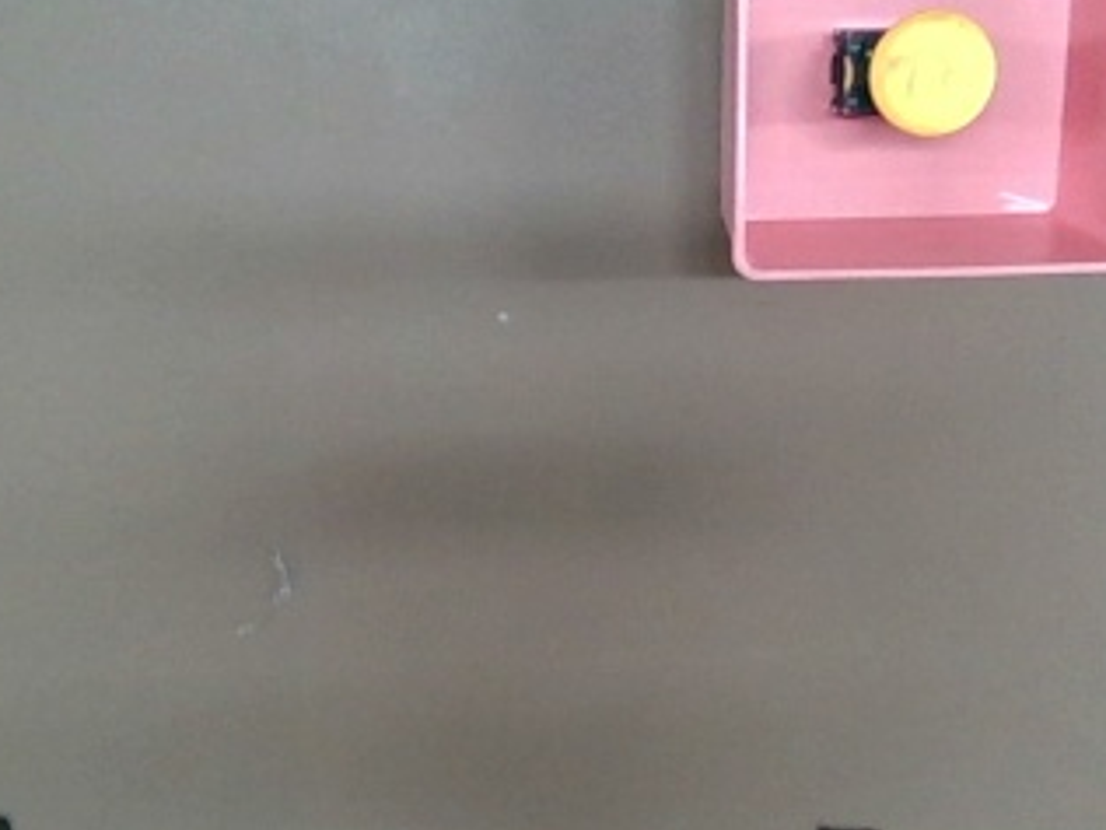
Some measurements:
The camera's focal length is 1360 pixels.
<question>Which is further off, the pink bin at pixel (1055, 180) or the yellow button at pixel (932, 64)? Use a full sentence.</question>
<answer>Out of the pink bin at pixel (1055, 180) and the yellow button at pixel (932, 64), the one further from the camera is the pink bin.</answer>
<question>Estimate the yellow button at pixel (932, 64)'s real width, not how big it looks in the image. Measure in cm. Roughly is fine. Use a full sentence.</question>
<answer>To grasp the yellow button at pixel (932, 64), the gripper must open about 4 cm.</answer>
